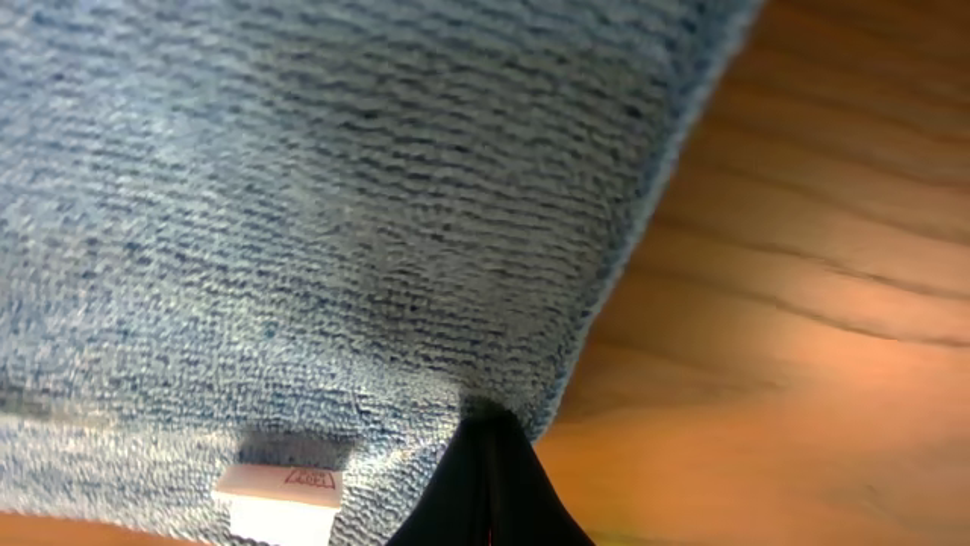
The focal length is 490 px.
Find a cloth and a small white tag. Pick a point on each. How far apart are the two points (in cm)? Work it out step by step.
Cloth: at (331, 187), depth ≈ 6.3 cm
Small white tag: at (284, 499), depth ≈ 9.0 cm
Difference in the image plane ≈ 5.5 cm
Depth difference = 9.0 − 6.3 = 2.7 cm
Straight-line distance = √(difference in the image plane² + depth difference²) = √(5.5² + 2.7²) = 6.1 cm
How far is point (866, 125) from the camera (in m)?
0.062
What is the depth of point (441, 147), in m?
0.061
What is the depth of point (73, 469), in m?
0.094
